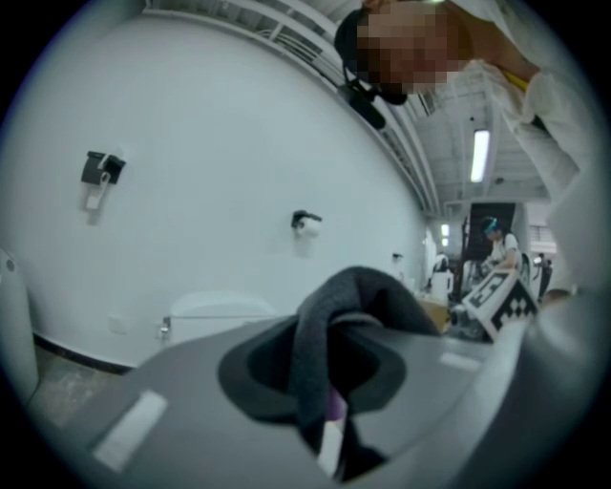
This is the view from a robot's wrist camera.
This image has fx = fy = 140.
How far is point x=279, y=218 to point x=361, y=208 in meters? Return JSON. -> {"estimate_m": 0.89}
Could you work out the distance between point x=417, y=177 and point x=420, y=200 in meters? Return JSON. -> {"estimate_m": 0.91}
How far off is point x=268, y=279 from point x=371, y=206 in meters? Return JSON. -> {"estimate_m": 1.31}
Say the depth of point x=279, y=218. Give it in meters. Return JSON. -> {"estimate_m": 0.82}
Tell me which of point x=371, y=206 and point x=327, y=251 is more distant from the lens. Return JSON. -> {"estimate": "point x=371, y=206"}
